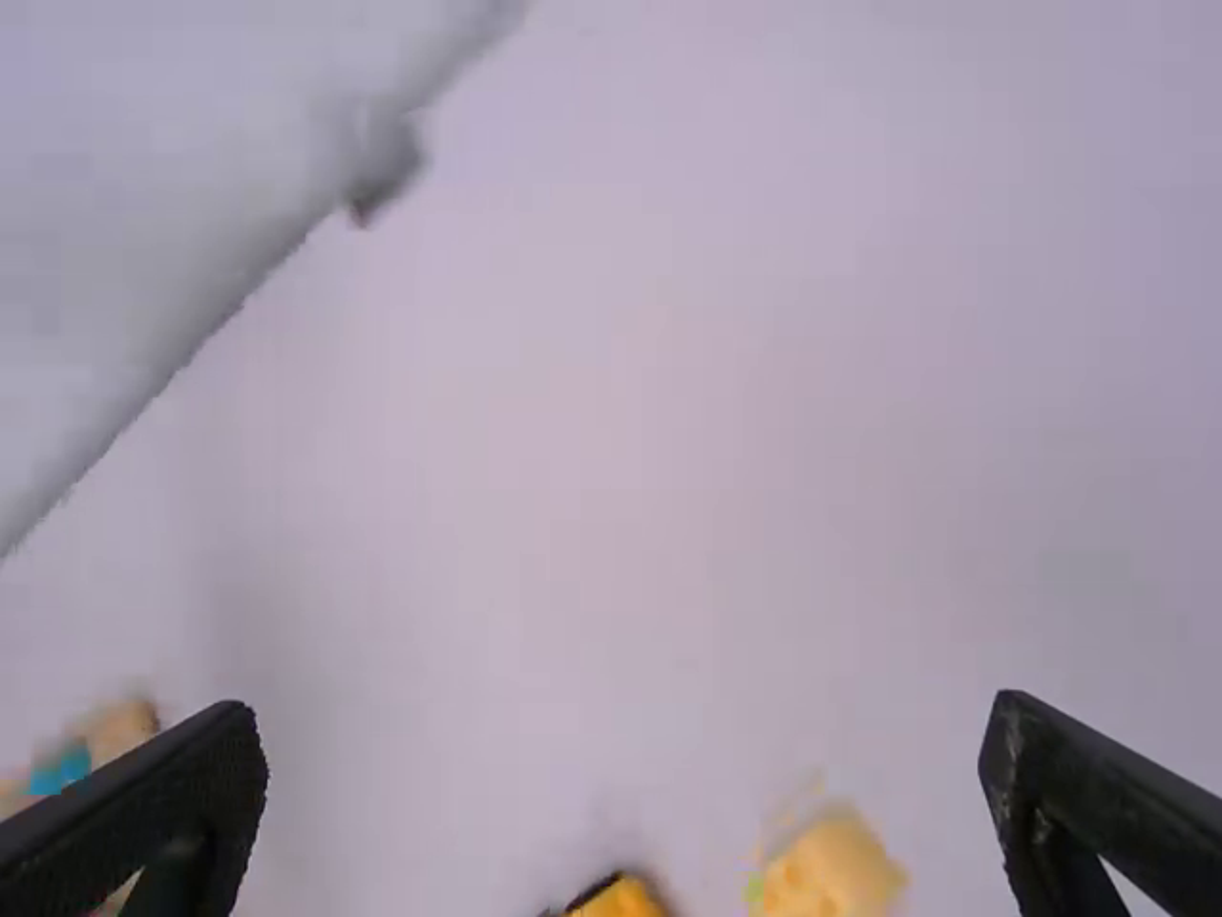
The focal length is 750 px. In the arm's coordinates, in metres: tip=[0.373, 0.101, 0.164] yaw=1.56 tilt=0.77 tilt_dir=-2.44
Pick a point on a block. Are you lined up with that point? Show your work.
Block: at (833, 872)
Spot straight below the gripper: (928, 614)
Gap right in the image ≈ -0.038 m
Gap up in the image ≈ -0.095 m
Image right, in the arm's axes = (cos(yaw), sin(yaw)) = (cos(1.56), sin(1.56)) = (0.011, 1.000)
Image up, in the arm's axes = (-sin(yaw), cos(yaw)) = (-1.000, 0.011)
Move = gap right · image right + gap up · image up = -0.038 · (0.011, 1.000) + (-0.095) · (-1.000, 0.011) = (0.095, -0.039) m
New position = tip + move = (0.373, 0.101) + (0.095, -0.039) = (0.468, 0.062) m
Length of the move = √(0.095² + (-0.039)²) = 0.103 m
Lined up (within 0.02 m)? 0.103 ≥ 0.02, so no
